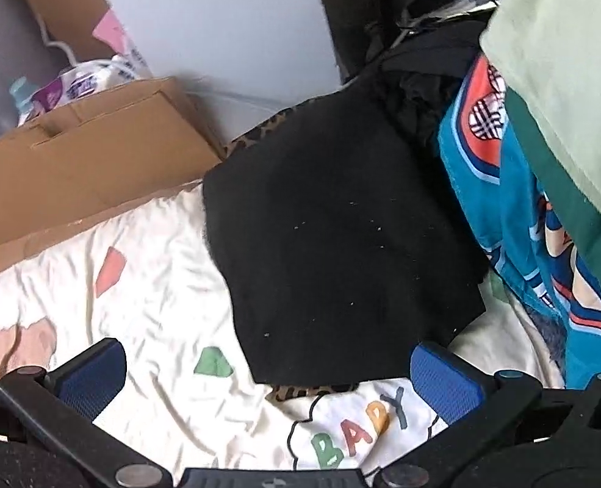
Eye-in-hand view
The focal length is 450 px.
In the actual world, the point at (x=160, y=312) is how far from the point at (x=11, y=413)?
54.3 centimeters

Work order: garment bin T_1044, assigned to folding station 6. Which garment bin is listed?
The garment bin listed is T_1044.

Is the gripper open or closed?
Wide open

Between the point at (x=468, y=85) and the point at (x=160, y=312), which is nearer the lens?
The point at (x=468, y=85)

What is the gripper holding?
The gripper isn't holding anything.

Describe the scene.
A black piece of fabric lies on a white printed cloth, with some leopard-print material showing beneath it. A cardboard box is on the left, and colourful blue and pale green fabrics are on the right. Two gripper fingers with blue pads reach in from the bottom of the view.

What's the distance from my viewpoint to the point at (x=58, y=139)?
54.4 centimeters

